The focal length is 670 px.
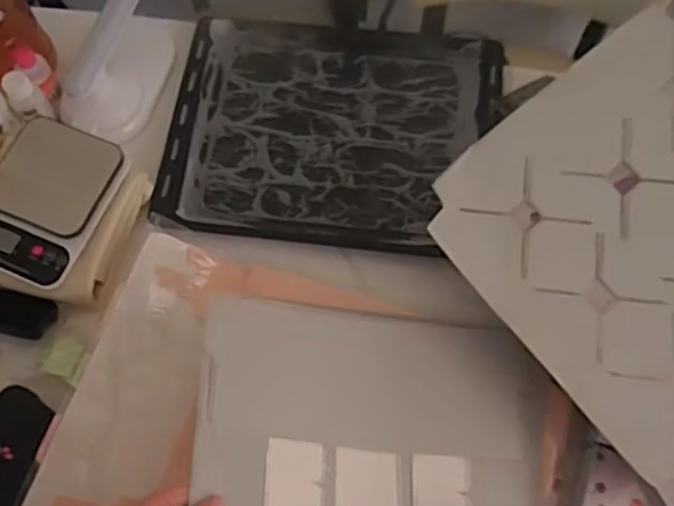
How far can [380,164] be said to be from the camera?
2.586ft

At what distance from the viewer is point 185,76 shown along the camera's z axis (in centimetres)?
81.3

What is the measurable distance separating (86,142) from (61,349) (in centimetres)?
22.1

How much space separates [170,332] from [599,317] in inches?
16.25

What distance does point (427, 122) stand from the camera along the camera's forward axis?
2.663ft

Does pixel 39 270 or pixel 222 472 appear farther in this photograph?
pixel 39 270

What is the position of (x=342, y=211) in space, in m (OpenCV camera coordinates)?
(0.005, -0.047, 0.767)

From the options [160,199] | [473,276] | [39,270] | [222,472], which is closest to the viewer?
[222,472]

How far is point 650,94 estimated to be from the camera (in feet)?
2.165

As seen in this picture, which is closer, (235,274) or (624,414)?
(624,414)

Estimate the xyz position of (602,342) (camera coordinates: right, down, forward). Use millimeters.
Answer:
(233, 79, 602)

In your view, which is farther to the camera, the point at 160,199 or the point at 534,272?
the point at 160,199

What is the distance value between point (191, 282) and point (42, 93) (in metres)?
0.286

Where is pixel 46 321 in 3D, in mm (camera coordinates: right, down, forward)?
(-311, 73, 706)

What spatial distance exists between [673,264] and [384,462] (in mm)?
320

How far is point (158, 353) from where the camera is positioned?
2.219 ft

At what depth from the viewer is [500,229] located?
632 mm

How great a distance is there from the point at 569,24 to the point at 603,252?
0.672 metres

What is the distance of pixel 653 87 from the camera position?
2.168 feet

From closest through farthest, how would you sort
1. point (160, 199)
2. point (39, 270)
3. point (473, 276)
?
point (473, 276) → point (39, 270) → point (160, 199)

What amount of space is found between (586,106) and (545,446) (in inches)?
12.95

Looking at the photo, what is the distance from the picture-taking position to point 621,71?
662mm

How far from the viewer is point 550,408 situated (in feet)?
2.158
